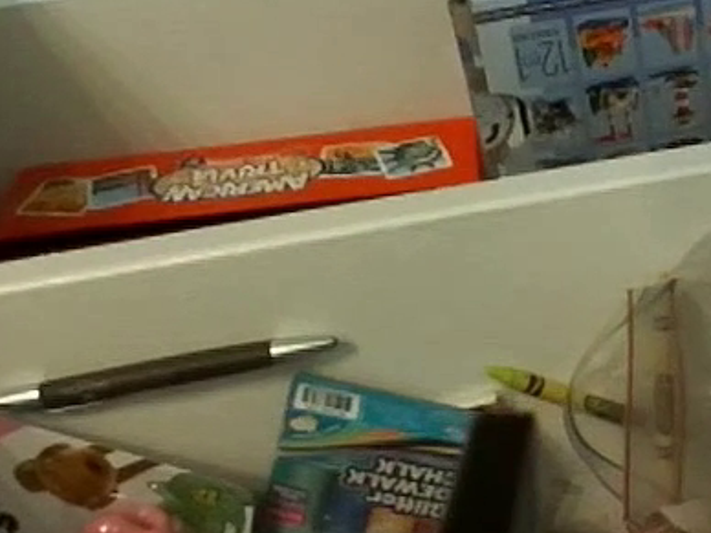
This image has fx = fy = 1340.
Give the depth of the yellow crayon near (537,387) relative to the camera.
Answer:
54.8cm
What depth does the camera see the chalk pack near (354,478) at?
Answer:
54.7cm
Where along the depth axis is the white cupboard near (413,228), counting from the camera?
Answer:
51.3cm
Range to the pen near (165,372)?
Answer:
54.6cm
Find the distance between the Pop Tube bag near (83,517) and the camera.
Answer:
57.4cm
